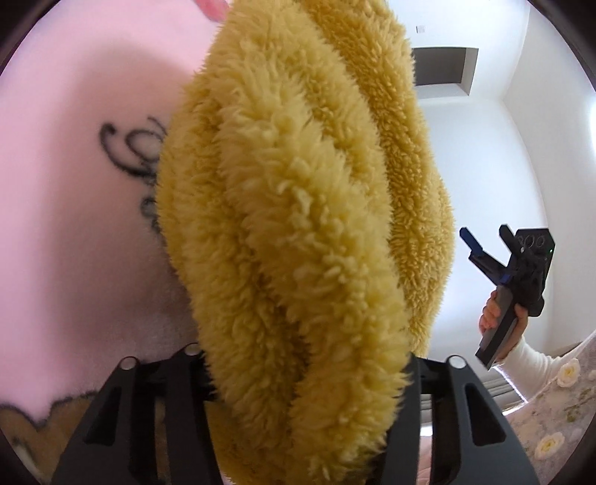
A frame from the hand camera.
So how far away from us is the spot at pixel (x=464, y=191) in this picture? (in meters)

1.27 meters

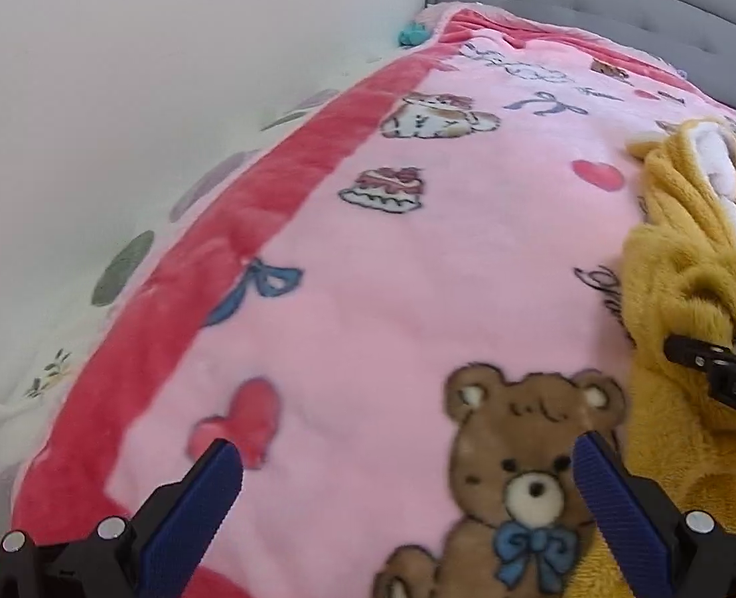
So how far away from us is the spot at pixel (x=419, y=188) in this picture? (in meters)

0.47 meters

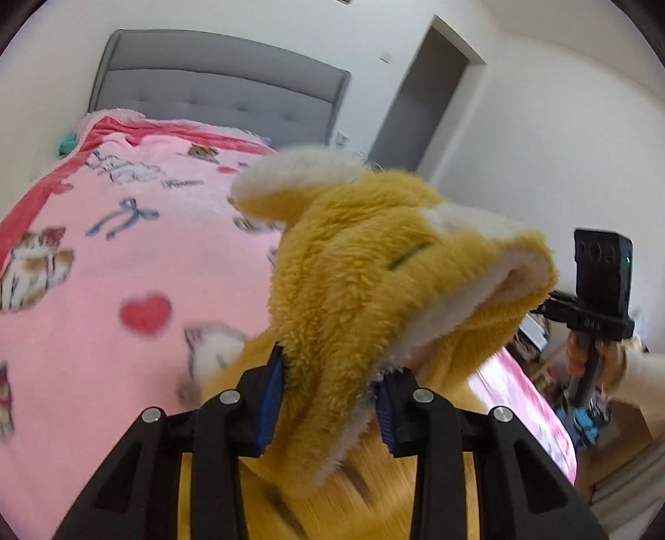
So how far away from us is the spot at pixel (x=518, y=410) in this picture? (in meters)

0.41 meters

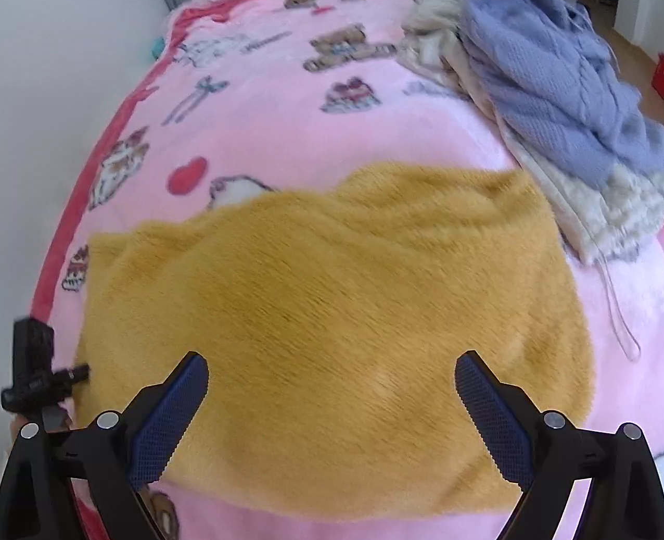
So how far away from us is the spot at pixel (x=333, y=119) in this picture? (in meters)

0.47 meters

